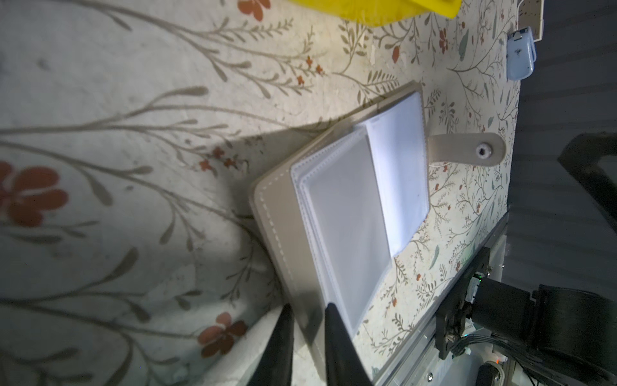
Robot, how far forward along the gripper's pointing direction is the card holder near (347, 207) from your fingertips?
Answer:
31mm from the fingertips.
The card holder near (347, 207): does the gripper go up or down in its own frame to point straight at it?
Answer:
It's up.
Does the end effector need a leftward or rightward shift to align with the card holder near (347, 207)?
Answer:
The answer is right.
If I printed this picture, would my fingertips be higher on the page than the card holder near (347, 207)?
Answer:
No.
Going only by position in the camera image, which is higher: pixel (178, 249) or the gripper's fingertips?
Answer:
In the camera image, pixel (178, 249) appears higher than the gripper's fingertips.
